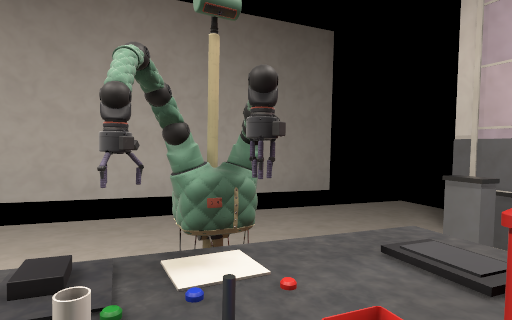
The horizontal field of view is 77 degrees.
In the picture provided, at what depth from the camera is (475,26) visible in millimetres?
4226

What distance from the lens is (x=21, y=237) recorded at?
3.992m

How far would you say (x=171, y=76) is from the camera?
7376mm

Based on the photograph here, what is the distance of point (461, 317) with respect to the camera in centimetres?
58.3

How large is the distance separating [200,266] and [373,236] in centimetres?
63.6

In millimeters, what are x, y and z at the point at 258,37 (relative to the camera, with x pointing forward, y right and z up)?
(8185, 64, 3121)

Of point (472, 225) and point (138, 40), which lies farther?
point (138, 40)

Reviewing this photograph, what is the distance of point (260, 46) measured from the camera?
8.218 metres

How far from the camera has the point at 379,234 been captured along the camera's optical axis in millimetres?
1142

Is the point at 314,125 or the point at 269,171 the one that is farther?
the point at 314,125

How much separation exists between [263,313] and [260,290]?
0.093m

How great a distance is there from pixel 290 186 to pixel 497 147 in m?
5.280

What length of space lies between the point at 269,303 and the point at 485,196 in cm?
364.0

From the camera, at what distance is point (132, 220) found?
501.0 centimetres

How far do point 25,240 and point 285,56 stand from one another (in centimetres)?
692.8

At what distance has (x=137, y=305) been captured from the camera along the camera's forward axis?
0.601 m

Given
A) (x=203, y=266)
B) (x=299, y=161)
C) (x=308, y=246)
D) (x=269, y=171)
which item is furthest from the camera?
(x=299, y=161)

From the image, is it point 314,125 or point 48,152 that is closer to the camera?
point 48,152

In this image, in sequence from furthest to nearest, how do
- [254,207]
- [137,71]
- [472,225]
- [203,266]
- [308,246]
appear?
1. [472,225]
2. [254,207]
3. [137,71]
4. [308,246]
5. [203,266]

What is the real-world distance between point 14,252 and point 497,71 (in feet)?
19.583

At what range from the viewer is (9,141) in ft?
20.423

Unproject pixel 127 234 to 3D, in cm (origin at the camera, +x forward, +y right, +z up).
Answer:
(422.4, -168.9, -97.9)

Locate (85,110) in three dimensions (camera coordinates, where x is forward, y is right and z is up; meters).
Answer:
(6.717, -3.564, 1.035)
